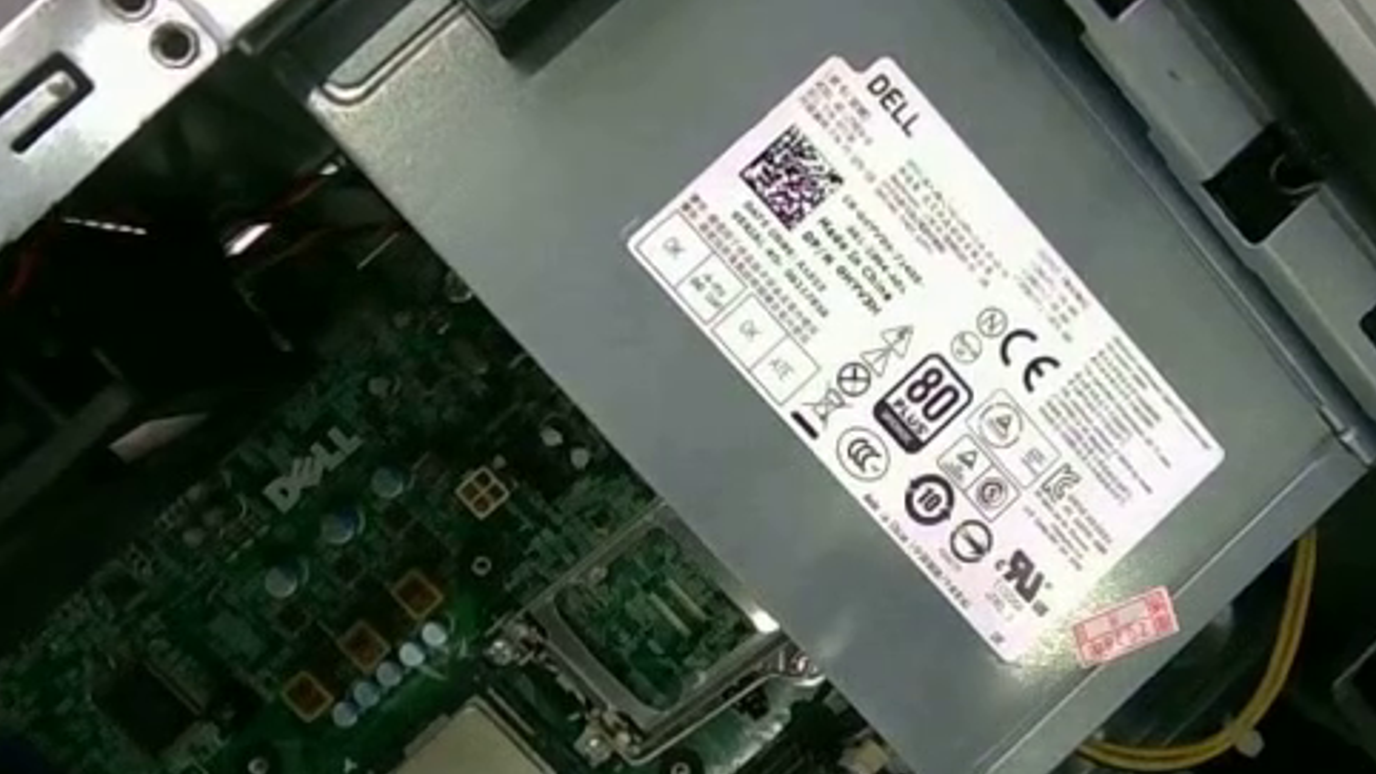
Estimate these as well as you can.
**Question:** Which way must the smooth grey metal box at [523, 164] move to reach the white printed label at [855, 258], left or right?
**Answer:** right

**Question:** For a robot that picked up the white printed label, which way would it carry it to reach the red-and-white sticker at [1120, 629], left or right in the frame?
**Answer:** right

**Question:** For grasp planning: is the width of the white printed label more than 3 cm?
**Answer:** Yes.

